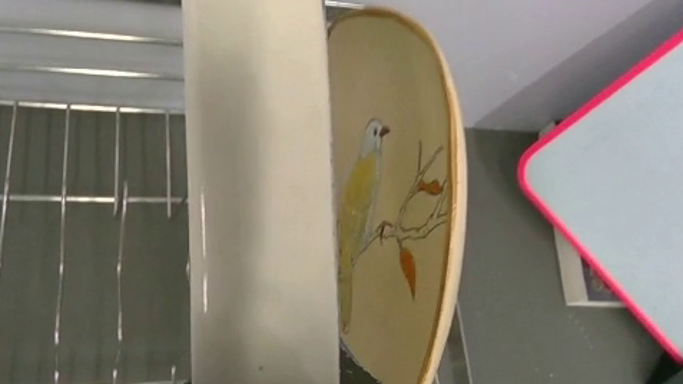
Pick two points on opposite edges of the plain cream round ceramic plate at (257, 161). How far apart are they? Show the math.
Physical size ≈ 1.8 cm
Opposite edges: (189, 248), (334, 244)
Size in the image = √((334 − 189)² + (248 − 244)²) = 145 px
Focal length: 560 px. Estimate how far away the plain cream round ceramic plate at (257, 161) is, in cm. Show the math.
Depth = focal length × physical size ÷ size in the image = 560 × 1.8 ÷ 145 = 7.0 cm
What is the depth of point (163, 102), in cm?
36.6
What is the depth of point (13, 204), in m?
0.33
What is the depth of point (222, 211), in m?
0.07
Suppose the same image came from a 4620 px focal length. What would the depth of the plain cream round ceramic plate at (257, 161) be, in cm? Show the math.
Depth = focal length × physical size ÷ size in the image = 4620 × 1.8 ÷ 145 = 57.4 cm
